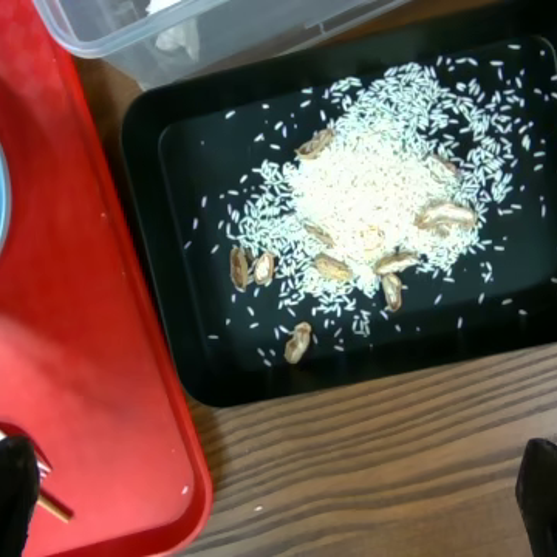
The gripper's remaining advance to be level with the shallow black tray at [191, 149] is 250 mm.
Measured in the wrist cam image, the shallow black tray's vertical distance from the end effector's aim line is 13 mm up.
